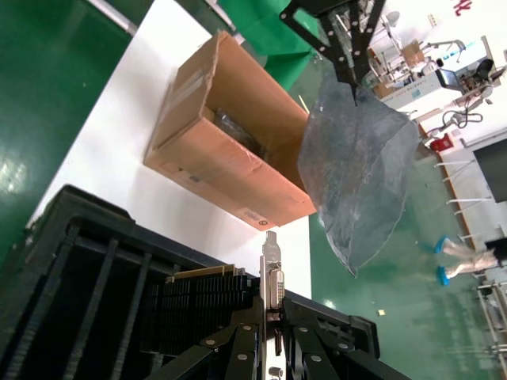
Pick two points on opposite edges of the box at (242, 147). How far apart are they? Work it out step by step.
True span ≈ 29.1 cm
Opposite edges: (211, 202), (278, 85)
Span in pixels = √((278 − 211)² + (202 − 85)²) = 135 px
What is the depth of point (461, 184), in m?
6.55
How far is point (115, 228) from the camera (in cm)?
30.1
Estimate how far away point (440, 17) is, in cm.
519.2
